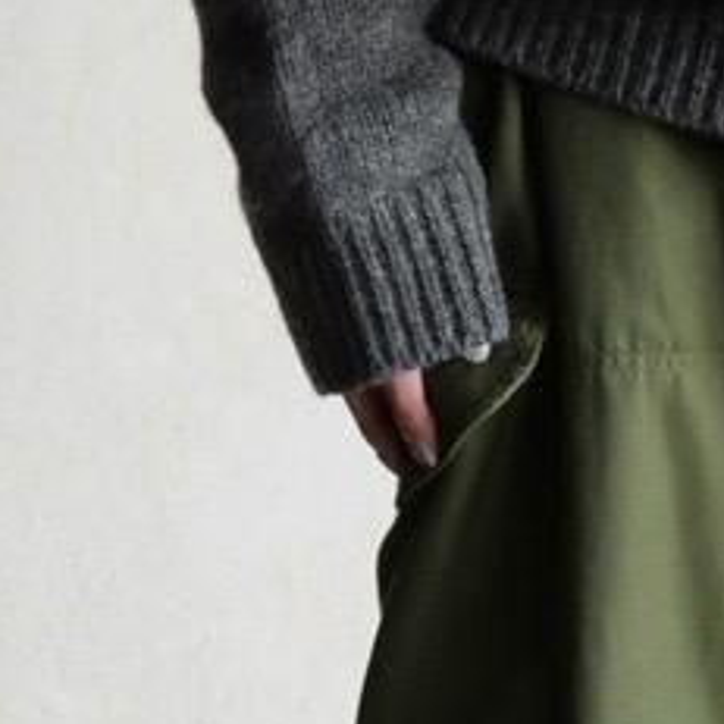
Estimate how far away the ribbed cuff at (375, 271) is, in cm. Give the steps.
Edges: (273, 290), (498, 256)
Real size ~ 9.5 cm
Size in the image = sqrt((498 - 273)**2 + (290 - 256)**2) = 228 px
Focal length ~ 7720 px
Distance from the camera = focal length * real size / size in the image = 7720 * 9.5 / 228 = 321.7 cm
